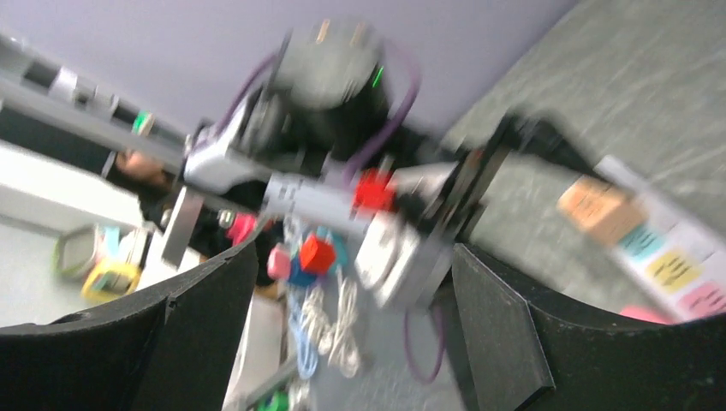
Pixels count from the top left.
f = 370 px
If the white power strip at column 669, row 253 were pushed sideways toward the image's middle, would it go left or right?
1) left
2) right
1) left
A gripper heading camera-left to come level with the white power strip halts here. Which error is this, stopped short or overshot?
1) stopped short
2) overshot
2) overshot
